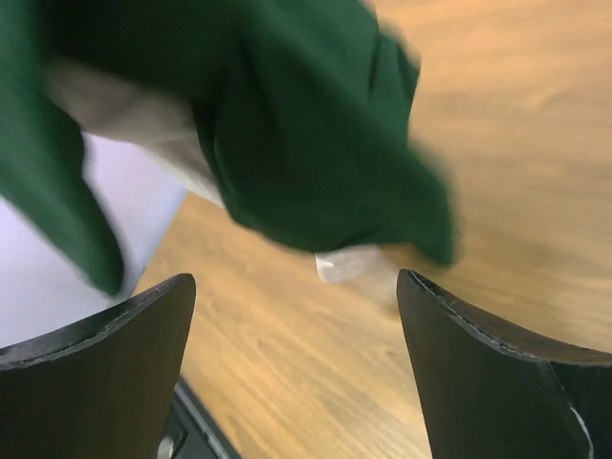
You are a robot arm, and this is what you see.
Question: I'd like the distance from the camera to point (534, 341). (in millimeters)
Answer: 79 millimeters

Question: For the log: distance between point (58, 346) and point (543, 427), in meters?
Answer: 0.091 meters

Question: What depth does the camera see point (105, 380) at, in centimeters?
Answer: 8.5 centimeters

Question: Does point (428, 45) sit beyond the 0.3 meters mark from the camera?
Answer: yep

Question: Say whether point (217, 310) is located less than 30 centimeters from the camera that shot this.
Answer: nope

